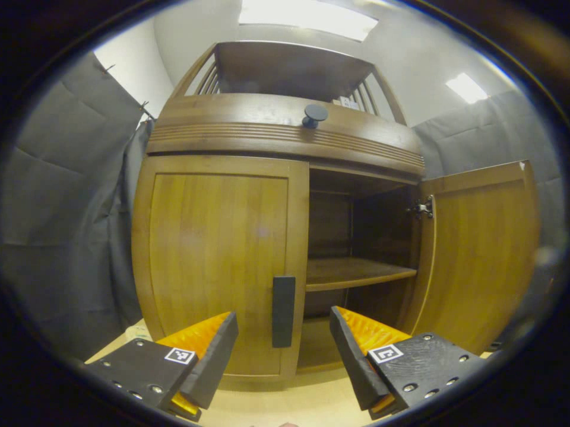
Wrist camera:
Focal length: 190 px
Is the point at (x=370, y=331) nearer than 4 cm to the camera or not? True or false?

False

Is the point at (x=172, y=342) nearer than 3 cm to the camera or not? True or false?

False

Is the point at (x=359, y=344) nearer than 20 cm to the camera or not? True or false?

True

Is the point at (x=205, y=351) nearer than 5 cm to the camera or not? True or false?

False

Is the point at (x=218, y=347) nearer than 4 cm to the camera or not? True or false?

False

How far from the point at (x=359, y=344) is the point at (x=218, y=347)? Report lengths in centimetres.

The 3D distance between the point at (x=218, y=347) and the point at (x=359, y=344) comes to 7.7 cm.

